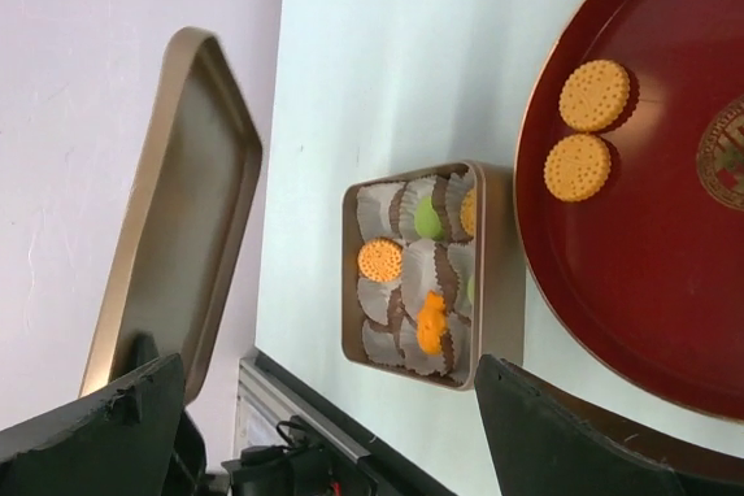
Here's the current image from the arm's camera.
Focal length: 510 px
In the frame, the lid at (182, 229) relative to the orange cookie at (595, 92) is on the left.
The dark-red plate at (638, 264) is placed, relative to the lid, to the right in this shot.
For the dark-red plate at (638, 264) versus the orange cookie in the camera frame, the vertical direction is down.
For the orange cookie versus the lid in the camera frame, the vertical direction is up.
